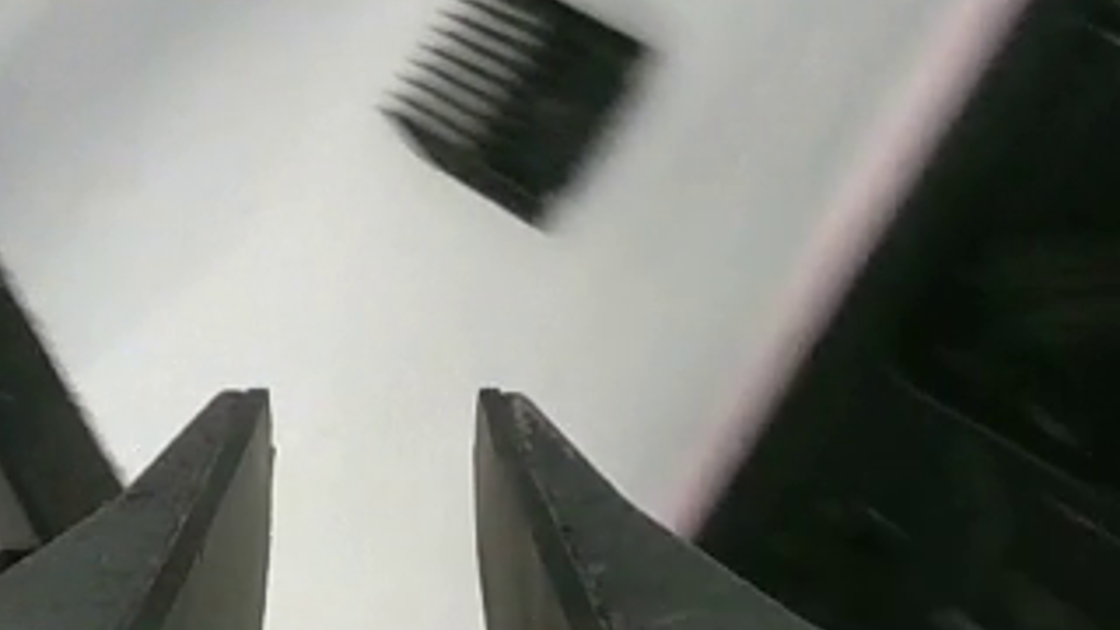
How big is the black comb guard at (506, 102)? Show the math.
Physical size: about 4.9 cm
Opposite edges: (459, 181), (565, 4)
Size in pixels = sqrt((565 - 459)^2 + (181 - 4)^2) = 206 px
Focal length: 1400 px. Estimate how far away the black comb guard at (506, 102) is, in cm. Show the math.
Depth = focal length * physical size / size in pixels = 1400 * 4.9 / 206 = 33.3 cm
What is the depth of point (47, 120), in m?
0.390
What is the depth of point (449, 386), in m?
0.333
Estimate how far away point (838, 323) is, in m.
0.250
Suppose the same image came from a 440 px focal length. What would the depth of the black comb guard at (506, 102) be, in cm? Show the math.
Depth = focal length * physical size / size in pixels = 440 * 4.9 / 206 = 10.5 cm
